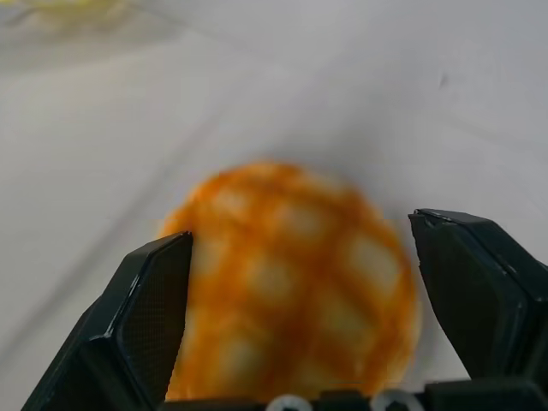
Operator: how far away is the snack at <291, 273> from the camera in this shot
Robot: 3.3 inches
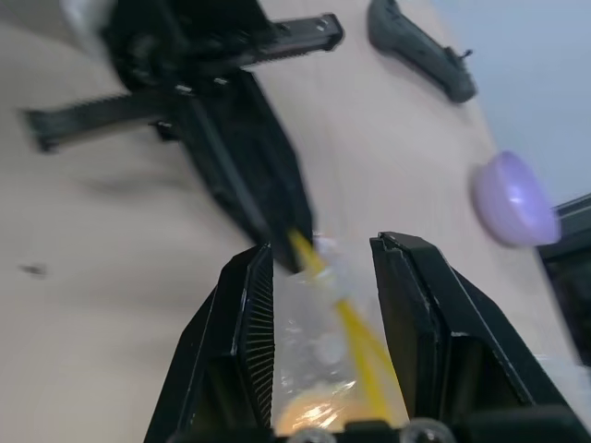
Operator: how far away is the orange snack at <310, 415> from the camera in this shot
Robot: 8.2 inches
